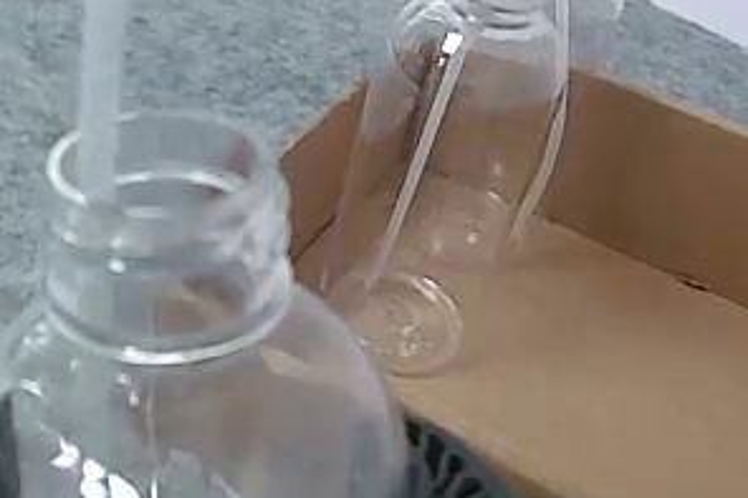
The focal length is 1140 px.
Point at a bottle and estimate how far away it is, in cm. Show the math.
Position in the image: (466, 82)
Edge pixels: (391, 39), (557, 114)
Size in the image = sqrt((557 - 391)^2 + (114 - 39)^2) = 182 px
Actual size: about 4.4 cm
Depth = focal length * actual size / size in the image = 1140 * 4.4 / 182 = 27.6 cm
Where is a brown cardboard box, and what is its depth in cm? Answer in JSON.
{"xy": [718, 377], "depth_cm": 29.8}
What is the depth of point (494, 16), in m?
0.240
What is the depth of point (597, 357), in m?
0.298
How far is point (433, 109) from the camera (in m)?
0.263
